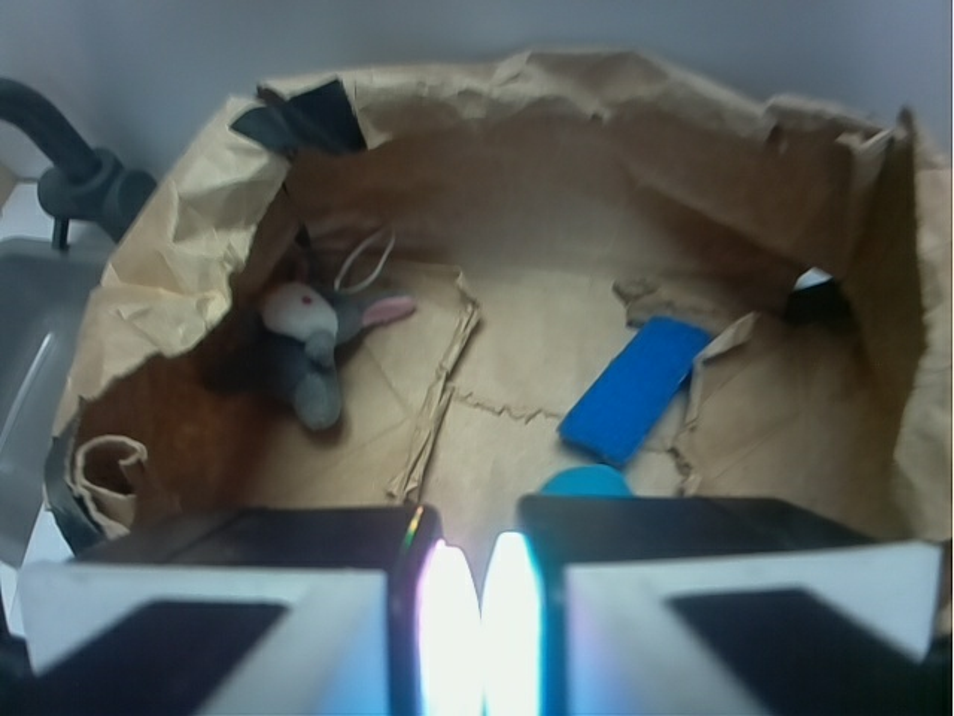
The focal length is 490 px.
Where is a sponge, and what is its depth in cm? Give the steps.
Pixel: (634, 390)
Edge pixels: (587, 453), (682, 323)
Size in the image = sqrt((682 - 587)^2 + (453 - 323)^2) = 161 px
Actual size: about 6.7 cm
Distance from the camera = focal length * actual size / size in the image = 490 * 6.7 / 161 = 20.4 cm
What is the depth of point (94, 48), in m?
0.22
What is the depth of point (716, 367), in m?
0.20
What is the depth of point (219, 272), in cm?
13.8
